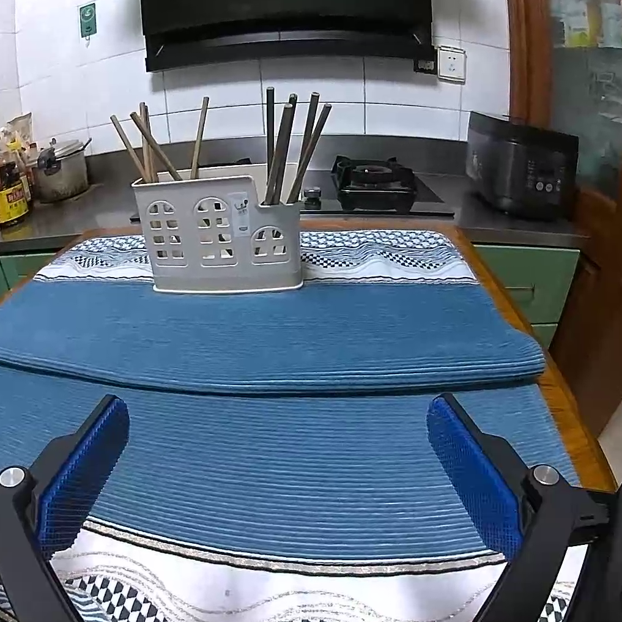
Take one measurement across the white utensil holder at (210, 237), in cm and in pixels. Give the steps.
Physical size ≈ 18.7 cm
Edges: (143, 234), (299, 225)
Size in pixels = √((299 - 143)² + (234 - 225)²) = 156 px
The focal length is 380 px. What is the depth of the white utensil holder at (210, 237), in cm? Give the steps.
Depth = focal length × physical size / size in pixels = 380 × 18.7 / 156 = 45.6 cm
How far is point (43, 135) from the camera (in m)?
1.188
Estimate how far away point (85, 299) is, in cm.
46.3
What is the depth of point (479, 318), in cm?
37.0
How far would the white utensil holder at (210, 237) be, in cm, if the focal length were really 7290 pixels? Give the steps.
Depth = focal length × physical size / size in pixels = 7290 × 18.7 / 156 = 873.9 cm
